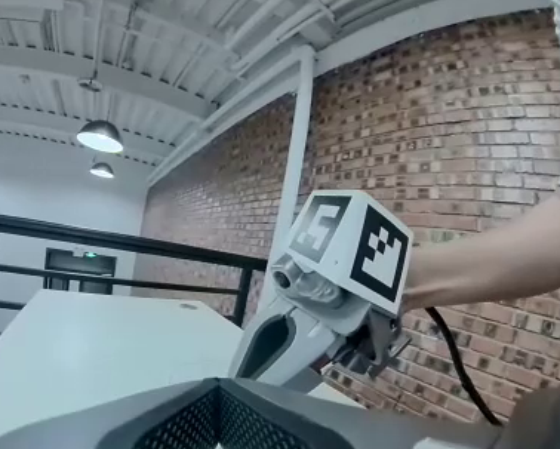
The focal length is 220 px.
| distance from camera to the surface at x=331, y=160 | 1.4 meters |
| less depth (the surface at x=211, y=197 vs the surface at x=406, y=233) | The surface at x=406, y=233 |
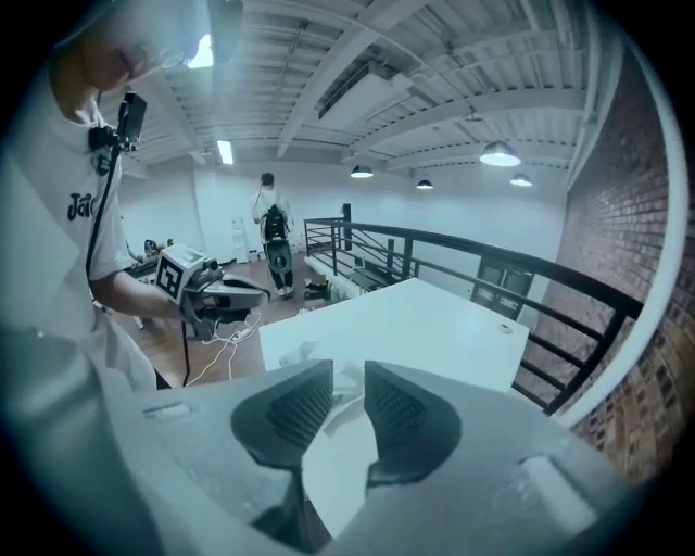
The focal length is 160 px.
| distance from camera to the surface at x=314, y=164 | 4.2 meters |
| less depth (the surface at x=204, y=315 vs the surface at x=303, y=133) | The surface at x=204, y=315 |
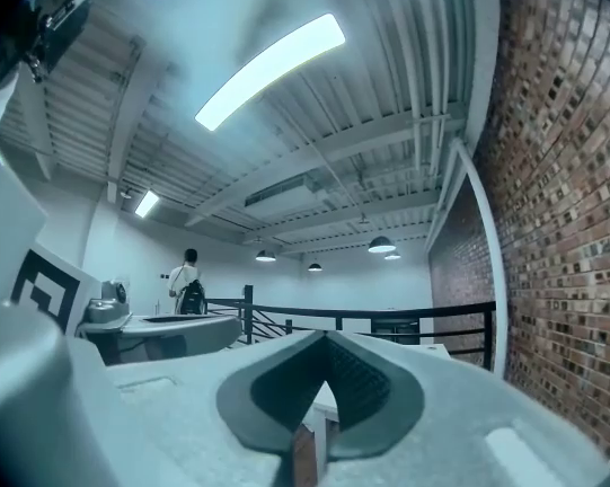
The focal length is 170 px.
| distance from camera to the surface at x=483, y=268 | 1.3 meters |
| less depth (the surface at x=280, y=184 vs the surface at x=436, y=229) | The surface at x=280, y=184 |
